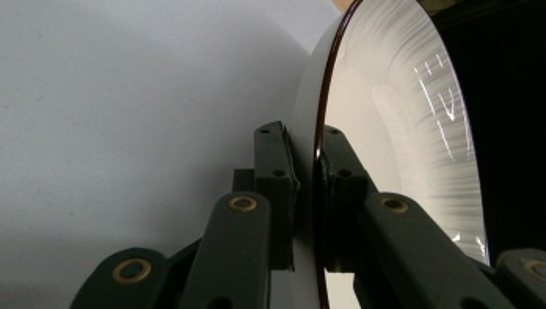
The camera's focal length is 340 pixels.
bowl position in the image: [400, 116]
